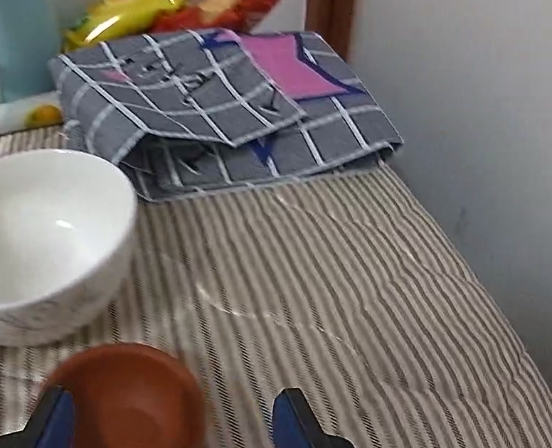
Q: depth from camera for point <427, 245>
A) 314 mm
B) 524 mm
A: A)
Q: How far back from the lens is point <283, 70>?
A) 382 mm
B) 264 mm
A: A)
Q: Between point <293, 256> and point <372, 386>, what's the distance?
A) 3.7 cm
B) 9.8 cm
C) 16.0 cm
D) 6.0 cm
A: B)
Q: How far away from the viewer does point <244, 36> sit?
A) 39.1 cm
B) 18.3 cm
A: A)
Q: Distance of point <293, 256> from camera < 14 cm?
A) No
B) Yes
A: A)
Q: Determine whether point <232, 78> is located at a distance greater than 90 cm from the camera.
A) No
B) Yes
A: A)
